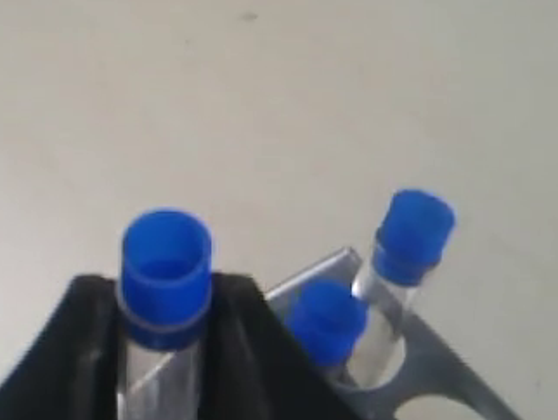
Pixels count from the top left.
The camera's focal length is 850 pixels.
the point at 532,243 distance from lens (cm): 31.8
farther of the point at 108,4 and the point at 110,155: point at 108,4
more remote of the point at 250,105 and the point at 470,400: point at 250,105
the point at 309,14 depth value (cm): 40.2
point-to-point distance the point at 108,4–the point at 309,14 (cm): 9.7
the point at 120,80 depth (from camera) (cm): 36.1
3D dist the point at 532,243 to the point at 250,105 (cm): 11.9
